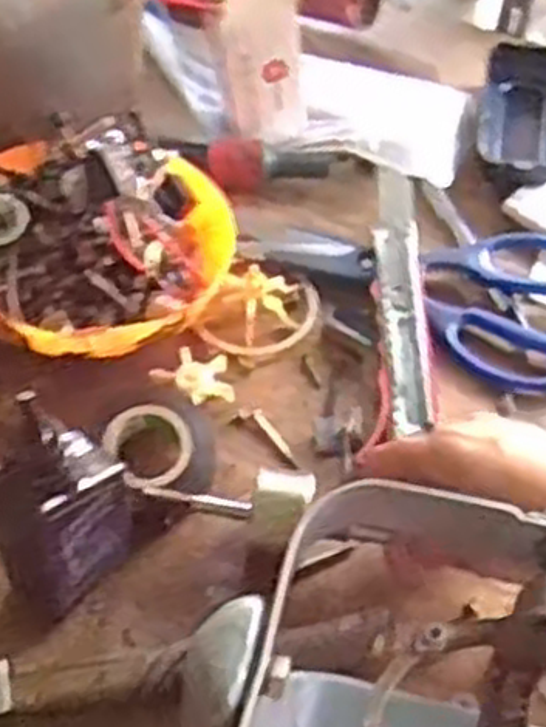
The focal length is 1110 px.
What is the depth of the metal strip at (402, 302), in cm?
59.1
